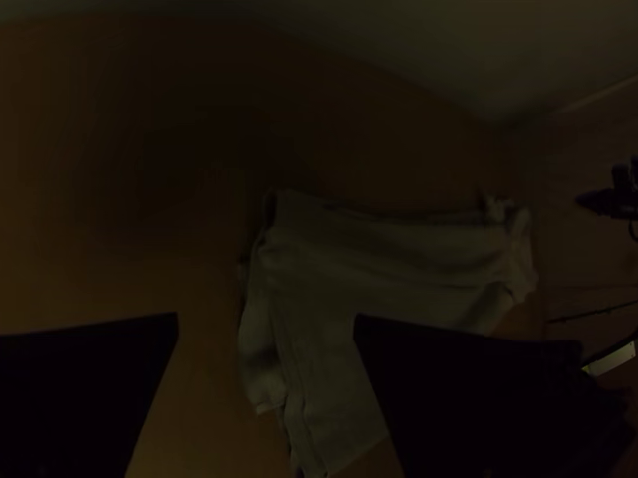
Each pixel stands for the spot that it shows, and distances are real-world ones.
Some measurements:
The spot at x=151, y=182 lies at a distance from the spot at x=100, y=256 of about 5.6 centimeters.
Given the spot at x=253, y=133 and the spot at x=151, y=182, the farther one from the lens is the spot at x=253, y=133.
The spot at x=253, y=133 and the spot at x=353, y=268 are 12.9 centimeters apart.
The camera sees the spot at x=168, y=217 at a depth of 16.8 centimeters.
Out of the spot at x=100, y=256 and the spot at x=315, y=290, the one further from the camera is the spot at x=315, y=290.
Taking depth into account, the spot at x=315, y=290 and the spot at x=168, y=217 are 10.8 centimeters apart.
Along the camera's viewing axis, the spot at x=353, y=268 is 23.5 centimeters out.
